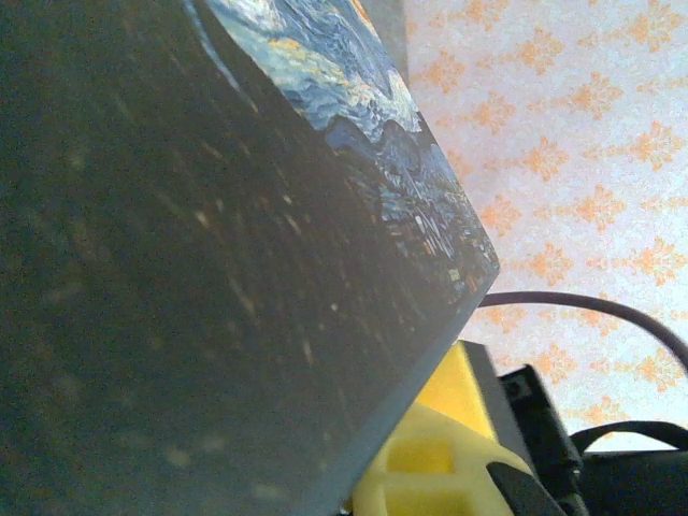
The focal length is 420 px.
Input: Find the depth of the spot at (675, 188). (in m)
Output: Close to 0.518 metres.
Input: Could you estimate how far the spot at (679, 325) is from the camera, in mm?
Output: 534 millimetres.
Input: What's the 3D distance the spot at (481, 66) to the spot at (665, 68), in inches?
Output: Roughly 8.5 inches.
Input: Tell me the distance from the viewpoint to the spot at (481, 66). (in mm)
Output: Roughly 592 millimetres from the viewpoint.
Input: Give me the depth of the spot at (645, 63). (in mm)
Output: Depth: 515 millimetres.
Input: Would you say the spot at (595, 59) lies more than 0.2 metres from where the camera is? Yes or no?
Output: yes
